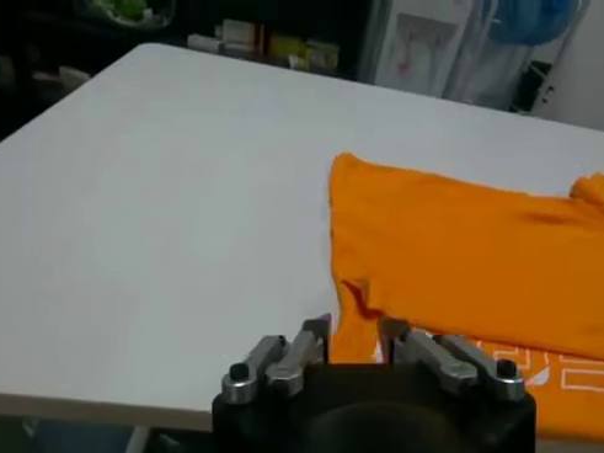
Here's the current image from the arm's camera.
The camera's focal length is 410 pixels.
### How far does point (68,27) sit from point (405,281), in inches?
about 74.3in

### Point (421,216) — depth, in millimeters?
about 404mm

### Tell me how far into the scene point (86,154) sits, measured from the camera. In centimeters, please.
about 41.3cm

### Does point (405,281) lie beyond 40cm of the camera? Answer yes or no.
no

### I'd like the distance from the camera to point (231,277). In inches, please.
about 12.2in

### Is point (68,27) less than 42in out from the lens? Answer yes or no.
no

